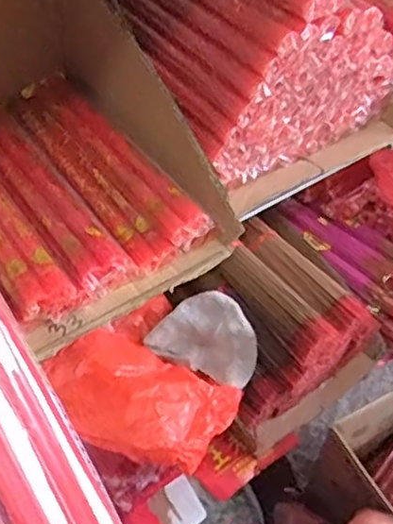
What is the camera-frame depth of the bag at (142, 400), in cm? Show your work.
Opposite edges: (45, 362), (211, 442)
Actual size across the line of sight ≈ 26.8 cm
Apparent size = sqrt((211 - 45)^2 + (442 - 362)^2) = 184 px
Focal length ≈ 620 px
Distance = focal length * actual size / apparent size = 620 * 26.8 / 184 = 90.3 cm
